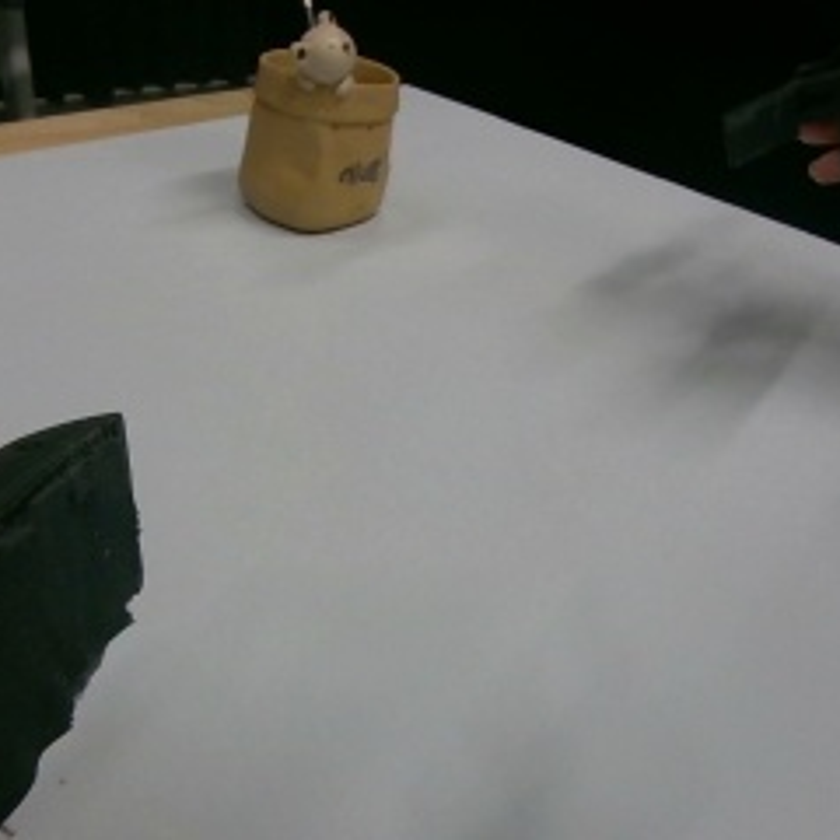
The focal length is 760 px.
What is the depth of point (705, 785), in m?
0.197
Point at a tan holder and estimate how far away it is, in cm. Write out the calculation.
Position in the image: (320, 145)
Edges: (306, 227), (325, 85)
Apparent size = √((325 - 306)² + (227 - 85)²) = 143 px
Real size ≈ 7.1 cm
Distance = focal length · real size / apparent size = 760 · 7.1 / 143 = 37.7 cm
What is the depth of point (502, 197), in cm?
50.7
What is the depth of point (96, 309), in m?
0.318
